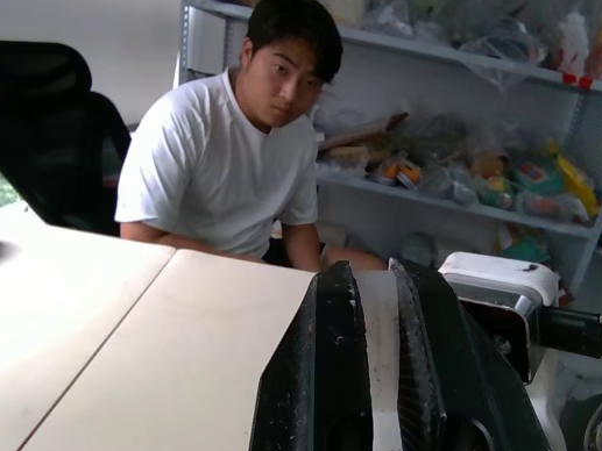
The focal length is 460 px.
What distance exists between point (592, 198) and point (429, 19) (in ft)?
2.680

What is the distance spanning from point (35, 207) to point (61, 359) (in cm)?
67.7

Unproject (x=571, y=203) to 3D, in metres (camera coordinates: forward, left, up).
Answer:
(1.536, -0.932, 0.075)

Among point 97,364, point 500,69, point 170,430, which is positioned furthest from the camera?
point 500,69

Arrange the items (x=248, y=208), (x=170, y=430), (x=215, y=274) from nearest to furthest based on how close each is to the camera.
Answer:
(x=170, y=430)
(x=215, y=274)
(x=248, y=208)

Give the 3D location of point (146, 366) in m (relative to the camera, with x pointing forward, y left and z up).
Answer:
(0.444, 0.149, -0.137)

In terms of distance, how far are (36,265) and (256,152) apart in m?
0.540

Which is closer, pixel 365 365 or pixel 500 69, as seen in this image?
pixel 365 365

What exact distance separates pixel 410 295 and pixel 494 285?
10.3 centimetres

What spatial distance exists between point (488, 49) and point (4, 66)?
4.194ft

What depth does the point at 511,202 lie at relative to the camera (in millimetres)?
1592

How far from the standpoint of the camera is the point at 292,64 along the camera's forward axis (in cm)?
88.7

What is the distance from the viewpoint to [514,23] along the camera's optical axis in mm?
1376

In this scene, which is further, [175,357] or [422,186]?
[422,186]

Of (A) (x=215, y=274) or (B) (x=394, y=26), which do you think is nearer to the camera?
(A) (x=215, y=274)

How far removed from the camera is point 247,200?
1.058 metres

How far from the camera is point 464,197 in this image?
59.99 inches

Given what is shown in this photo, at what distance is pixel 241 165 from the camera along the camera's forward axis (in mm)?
1008

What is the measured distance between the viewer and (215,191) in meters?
0.989

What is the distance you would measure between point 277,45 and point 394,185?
80.2 centimetres

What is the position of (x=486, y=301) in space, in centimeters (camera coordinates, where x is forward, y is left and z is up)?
(16.3, -6.7, -2.8)

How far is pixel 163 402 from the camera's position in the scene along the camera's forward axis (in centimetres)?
40.4

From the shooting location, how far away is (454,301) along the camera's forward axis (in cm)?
7.7
